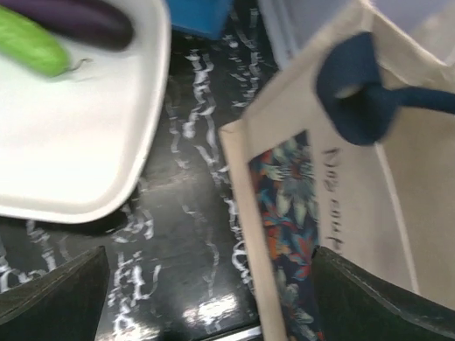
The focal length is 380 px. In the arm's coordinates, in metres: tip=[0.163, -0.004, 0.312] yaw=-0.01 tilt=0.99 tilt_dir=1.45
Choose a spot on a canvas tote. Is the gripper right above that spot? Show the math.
Canvas tote: pixel (440, 200)
Going straight down, the gripper lands at: (163, 249)
Gap right in the picture ≈ 0.241 m
Gap up in the picture ≈ 0.040 m
Picture right, in the arm's axes = (cos(yaw), sin(yaw)) = (cos(-0.01), sin(-0.01)) = (1.000, -0.010)
Picture up, in the arm's axes = (-sin(yaw), cos(yaw)) = (0.010, 1.000)
Move = gap right × picture right + gap up × picture up = 0.241 × (1.000, -0.010) + 0.040 × (0.010, 1.000) = (0.241, 0.038) m
Goal = tip + move = (0.163, -0.004) + (0.241, 0.038) = (0.404, 0.034) m
Distance to move = √(0.241² + 0.038²) = 0.244 m
Lined up (within 0.02 m)? 0.244 ≥ 0.02, so no
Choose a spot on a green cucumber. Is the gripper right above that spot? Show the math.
Green cucumber: pixel (7, 31)
Going straight down, the gripper lands at: (163, 249)
Gap right in the picture ≈ -0.167 m
Gap up in the picture ≈ 0.232 m
Picture right, in the arm's axes = (cos(yaw), sin(yaw)) = (cos(-0.01), sin(-0.01)) = (1.000, -0.010)
Picture up, in the arm's axes = (-sin(yaw), cos(yaw)) = (0.010, 1.000)
Move = gap right × picture right + gap up × picture up = -0.167 × (1.000, -0.010) + 0.232 × (0.010, 1.000) = (-0.165, 0.234) m
Goal = tip + move = (0.163, -0.004) + (-0.165, 0.234) = (-0.002, 0.230) m
Distance to move = √((-0.165)² + 0.234²) = 0.286 m
Lined up (within 0.02 m)? 0.286 ≥ 0.02, so no
